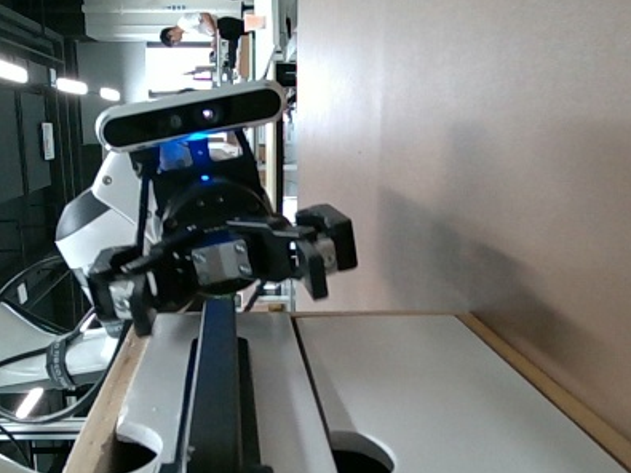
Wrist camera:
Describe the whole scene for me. The photo looks turned on its side and shows a white robot arm with a black gripper and a silver and black camera bar mounted on it. Near it are pale panels with wooden edges and round cutouts, next to a broad, plain tan surface. In the background there is an indoor workspace with bright ceiling lights and a person in a white top.
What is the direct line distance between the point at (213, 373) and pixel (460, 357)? About 6.9 in.
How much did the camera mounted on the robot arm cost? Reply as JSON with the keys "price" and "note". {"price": null, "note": "The photo doesn't show what the camera cost, so I can't tell."}
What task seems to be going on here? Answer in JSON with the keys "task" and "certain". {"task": "A robot arm with a gripper is positioned by a work surface, but no clear handling of an object can be seen, so the exact task can't be told.", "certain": false}
